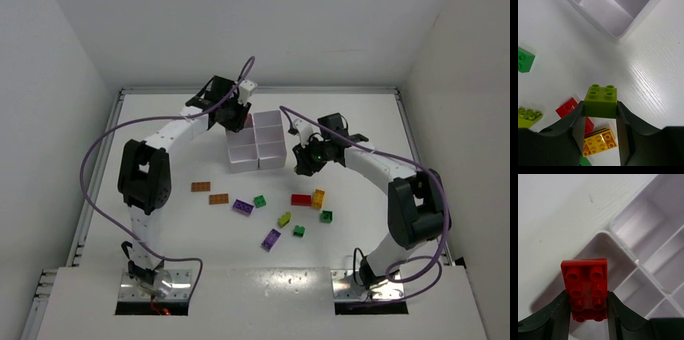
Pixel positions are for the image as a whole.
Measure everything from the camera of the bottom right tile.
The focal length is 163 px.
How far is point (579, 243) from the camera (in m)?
0.260
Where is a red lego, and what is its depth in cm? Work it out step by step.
Location: (585, 282)
Edges: (566, 291), (607, 289)
Apparent span = sqrt((607 - 566)**2 + (291 - 289)**2) = 41 px
Physical span ~ 3.3 cm
Distance from the camera = focal length * physical span / apparent span = 163 * 3.3 / 41 = 13.1 cm
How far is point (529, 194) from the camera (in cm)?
25.4
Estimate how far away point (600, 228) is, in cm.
25.7
